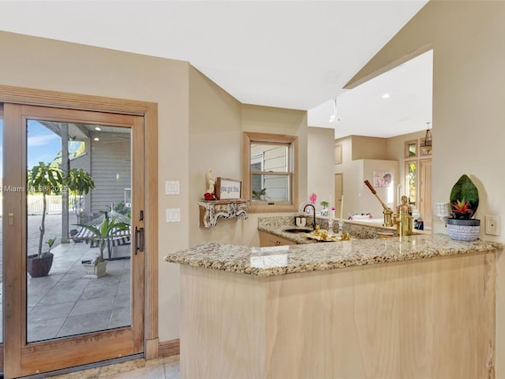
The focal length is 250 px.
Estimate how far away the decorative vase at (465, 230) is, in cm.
145.4
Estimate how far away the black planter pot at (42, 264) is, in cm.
198.2
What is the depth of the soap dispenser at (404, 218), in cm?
182.1
